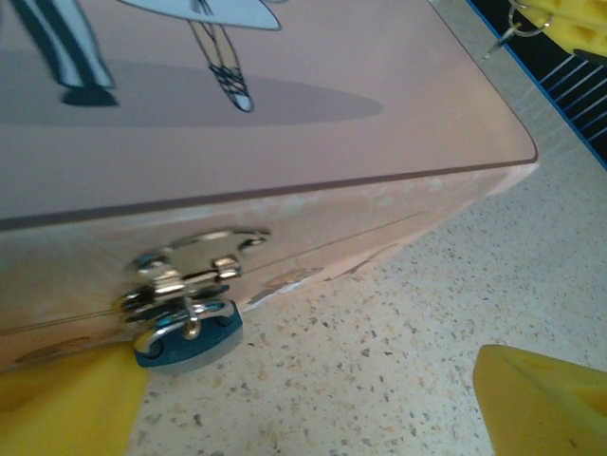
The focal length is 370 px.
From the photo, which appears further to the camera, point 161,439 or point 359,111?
point 161,439

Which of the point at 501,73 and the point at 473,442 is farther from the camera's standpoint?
the point at 501,73

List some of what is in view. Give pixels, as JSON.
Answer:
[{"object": "clasp", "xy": [191, 267]}, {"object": "blue-bodied padlock", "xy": [185, 340]}]

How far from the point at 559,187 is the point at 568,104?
0.865ft

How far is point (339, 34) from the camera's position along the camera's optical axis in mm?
92

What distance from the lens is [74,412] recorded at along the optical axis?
66mm

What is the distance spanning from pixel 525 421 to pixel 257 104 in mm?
78

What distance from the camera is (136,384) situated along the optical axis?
0.088 m

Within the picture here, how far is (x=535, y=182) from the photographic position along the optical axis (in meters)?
0.331

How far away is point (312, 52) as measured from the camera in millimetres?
82

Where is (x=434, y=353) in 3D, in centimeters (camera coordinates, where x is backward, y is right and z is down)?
(-17.1, 6.1, 5.9)

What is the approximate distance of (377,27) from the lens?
0.106 m

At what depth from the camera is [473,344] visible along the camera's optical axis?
0.610ft

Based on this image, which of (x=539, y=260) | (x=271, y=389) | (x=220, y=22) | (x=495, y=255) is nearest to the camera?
(x=220, y=22)

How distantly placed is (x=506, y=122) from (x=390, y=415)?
11.5 cm

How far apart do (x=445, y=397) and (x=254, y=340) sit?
0.091m

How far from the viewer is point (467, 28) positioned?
47.8 centimetres

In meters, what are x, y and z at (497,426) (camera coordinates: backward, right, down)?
(-0.081, 0.043, 0.044)
